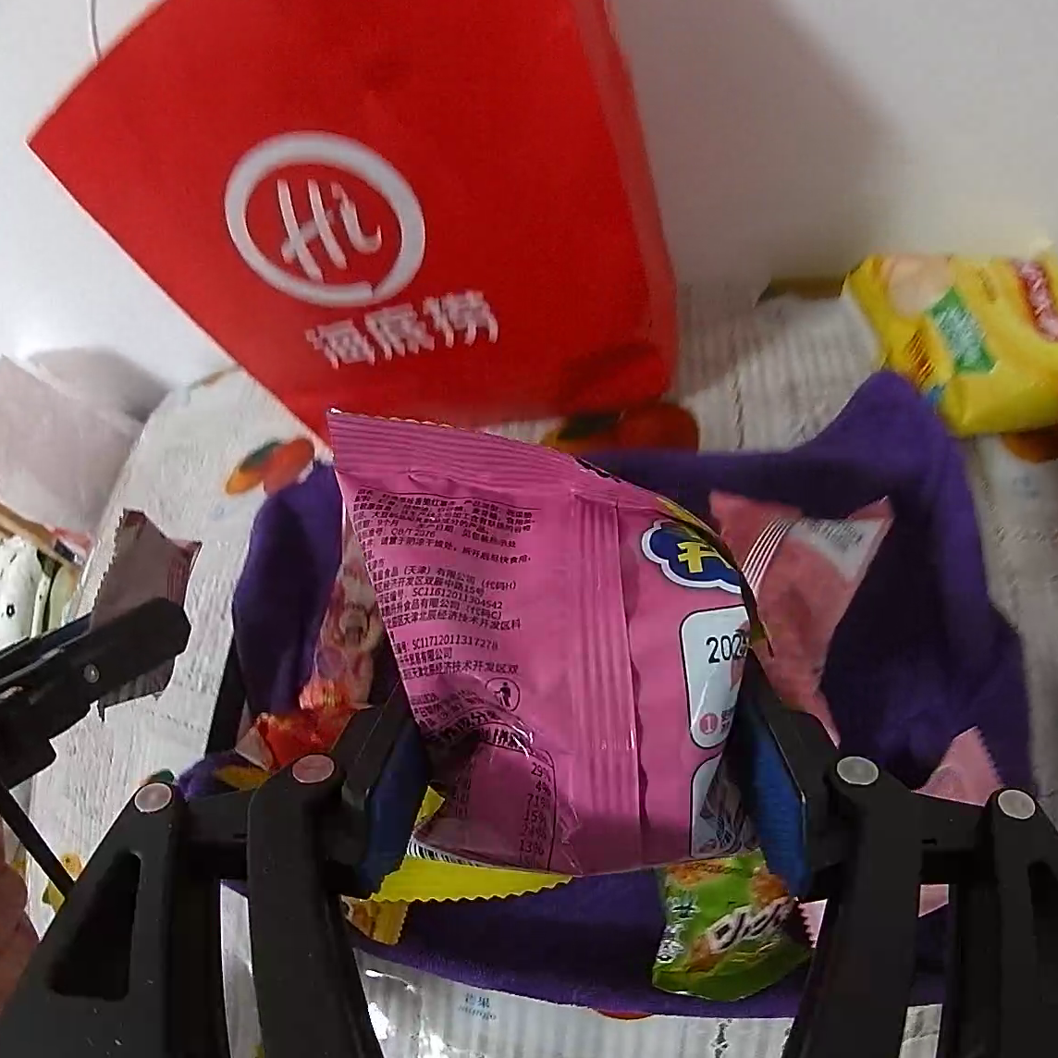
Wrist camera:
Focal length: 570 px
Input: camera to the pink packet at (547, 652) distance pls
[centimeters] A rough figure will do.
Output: 10 centimeters.
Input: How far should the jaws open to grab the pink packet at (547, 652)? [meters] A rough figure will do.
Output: 0.06 meters.
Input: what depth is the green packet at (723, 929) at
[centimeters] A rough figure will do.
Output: 13 centimeters.
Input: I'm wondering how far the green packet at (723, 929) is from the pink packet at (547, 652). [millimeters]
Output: 108 millimeters.
